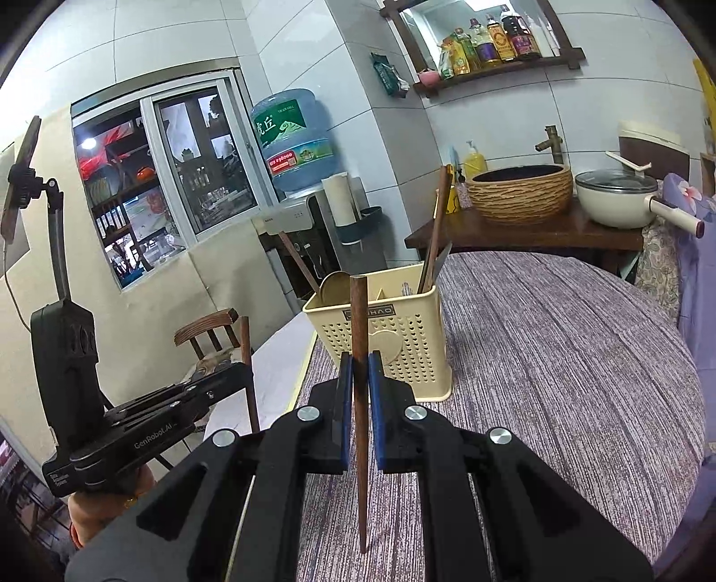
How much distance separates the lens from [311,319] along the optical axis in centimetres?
29.4

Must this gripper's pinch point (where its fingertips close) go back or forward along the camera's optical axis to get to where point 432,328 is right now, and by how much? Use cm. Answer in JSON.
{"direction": "forward", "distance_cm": 12.9}

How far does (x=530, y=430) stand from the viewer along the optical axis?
0.219 m

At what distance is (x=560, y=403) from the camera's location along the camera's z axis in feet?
0.747

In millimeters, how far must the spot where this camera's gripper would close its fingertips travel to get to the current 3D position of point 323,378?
312

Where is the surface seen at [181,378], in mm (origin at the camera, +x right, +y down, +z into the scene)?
(-661, 336, 836)

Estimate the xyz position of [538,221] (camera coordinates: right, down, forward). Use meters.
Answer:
(0.528, -0.197, 0.667)

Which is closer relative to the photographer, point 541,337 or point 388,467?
point 388,467

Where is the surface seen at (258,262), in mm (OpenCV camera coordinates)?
(-414, -110, 1089)

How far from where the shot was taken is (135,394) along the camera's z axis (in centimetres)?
70.0

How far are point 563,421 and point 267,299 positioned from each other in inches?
43.47

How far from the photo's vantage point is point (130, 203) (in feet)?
2.648

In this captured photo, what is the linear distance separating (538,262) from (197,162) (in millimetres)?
1240

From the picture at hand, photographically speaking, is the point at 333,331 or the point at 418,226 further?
the point at 418,226

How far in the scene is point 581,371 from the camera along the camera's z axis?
0.245 meters

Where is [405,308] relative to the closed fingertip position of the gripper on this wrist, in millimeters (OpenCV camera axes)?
(42, -18, 123)

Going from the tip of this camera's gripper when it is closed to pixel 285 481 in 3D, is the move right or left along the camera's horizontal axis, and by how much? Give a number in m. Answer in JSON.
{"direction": "left", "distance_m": 0.018}

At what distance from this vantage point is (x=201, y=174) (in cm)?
94.3

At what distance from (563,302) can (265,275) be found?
1.050 meters

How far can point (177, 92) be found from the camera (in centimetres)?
72.7

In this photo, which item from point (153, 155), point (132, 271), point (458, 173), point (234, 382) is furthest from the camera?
point (458, 173)

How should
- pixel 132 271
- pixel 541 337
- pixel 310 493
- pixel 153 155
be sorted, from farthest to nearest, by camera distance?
1. pixel 132 271
2. pixel 153 155
3. pixel 541 337
4. pixel 310 493

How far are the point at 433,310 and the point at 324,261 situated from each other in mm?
741

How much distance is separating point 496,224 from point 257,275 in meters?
0.920

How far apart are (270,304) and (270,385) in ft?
2.432

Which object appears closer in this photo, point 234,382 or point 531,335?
point 234,382

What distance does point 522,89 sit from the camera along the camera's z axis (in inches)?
28.24
